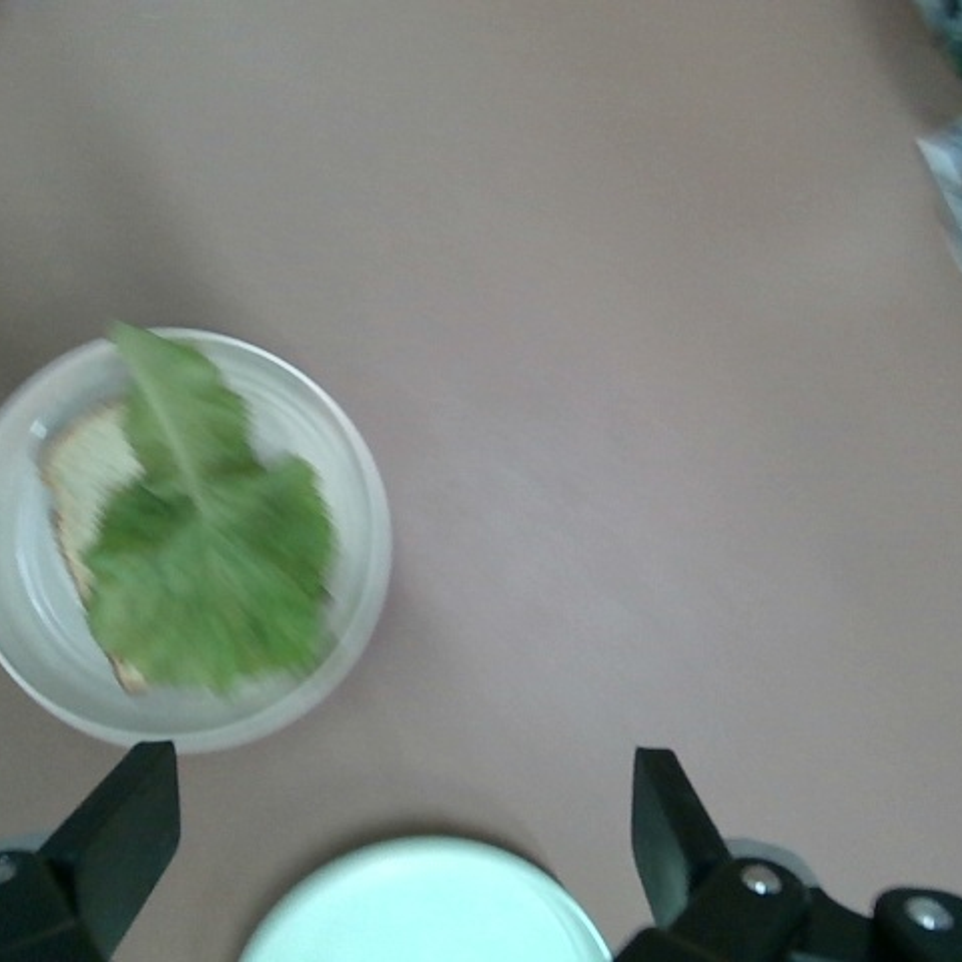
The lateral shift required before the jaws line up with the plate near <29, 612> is 199 mm to the left.
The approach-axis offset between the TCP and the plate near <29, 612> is 211 mm.
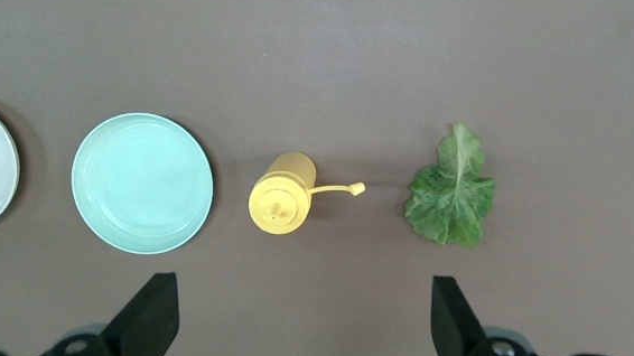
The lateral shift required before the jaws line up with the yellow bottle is 46 mm to the left.
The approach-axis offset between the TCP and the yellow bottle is 273 mm.
